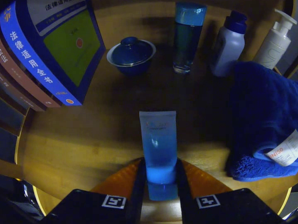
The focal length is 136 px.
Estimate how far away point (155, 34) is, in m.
0.231
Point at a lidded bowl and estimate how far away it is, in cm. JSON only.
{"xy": [131, 55], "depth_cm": 17.4}
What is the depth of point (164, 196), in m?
0.117
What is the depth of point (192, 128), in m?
0.174
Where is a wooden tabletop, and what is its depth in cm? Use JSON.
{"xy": [80, 141], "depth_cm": 16.3}
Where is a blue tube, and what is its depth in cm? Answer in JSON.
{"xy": [158, 145], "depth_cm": 12.4}
